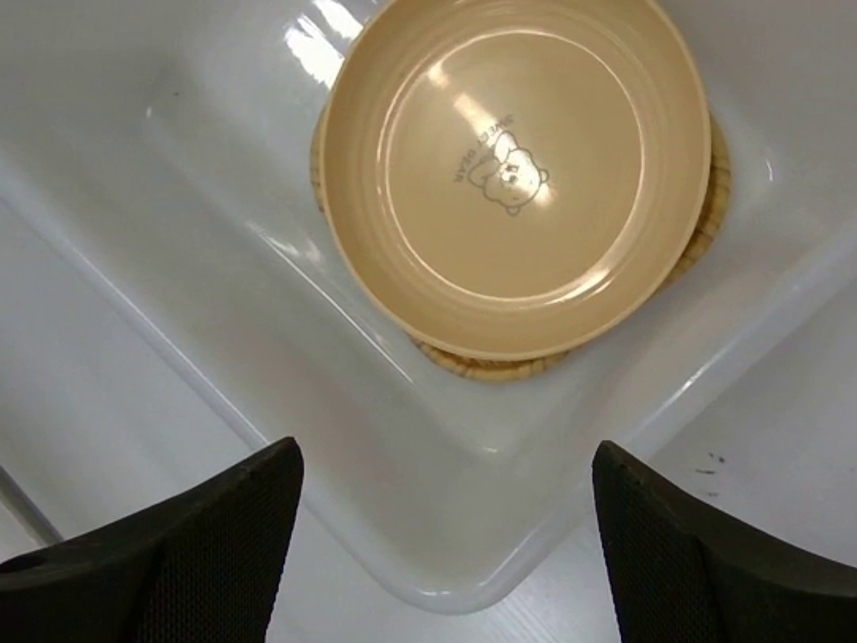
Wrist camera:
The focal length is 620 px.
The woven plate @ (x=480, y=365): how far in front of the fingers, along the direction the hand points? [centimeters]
15.1 cm
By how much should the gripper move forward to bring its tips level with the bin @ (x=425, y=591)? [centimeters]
2.2 cm
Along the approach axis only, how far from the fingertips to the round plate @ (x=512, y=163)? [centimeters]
21.9 cm
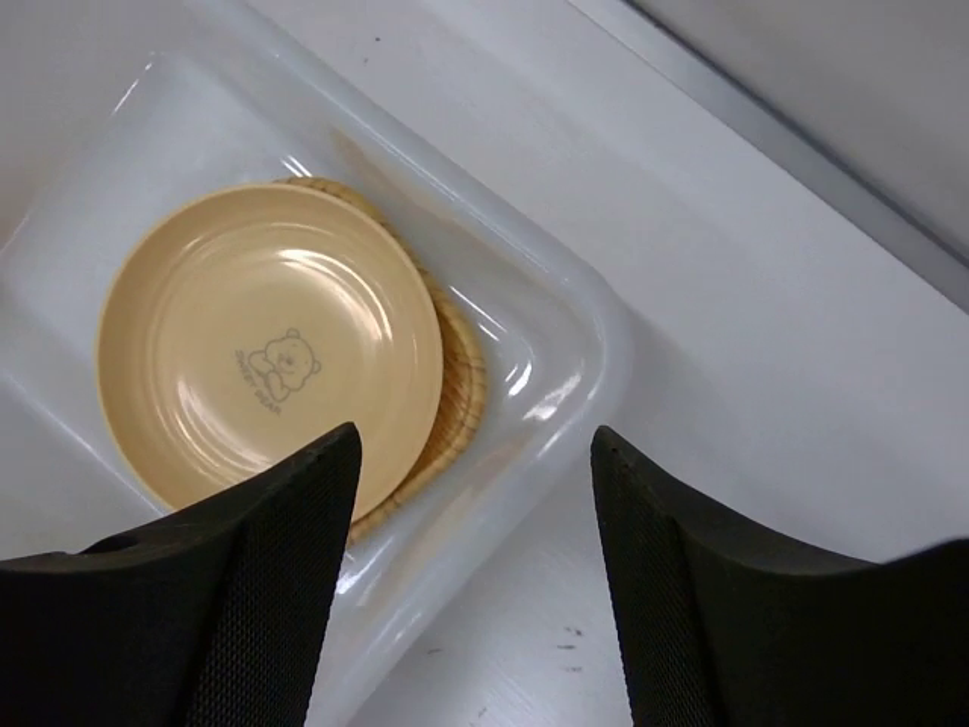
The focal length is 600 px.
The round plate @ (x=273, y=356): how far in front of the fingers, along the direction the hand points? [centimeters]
13.7 cm
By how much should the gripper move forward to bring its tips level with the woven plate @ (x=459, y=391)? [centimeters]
12.0 cm
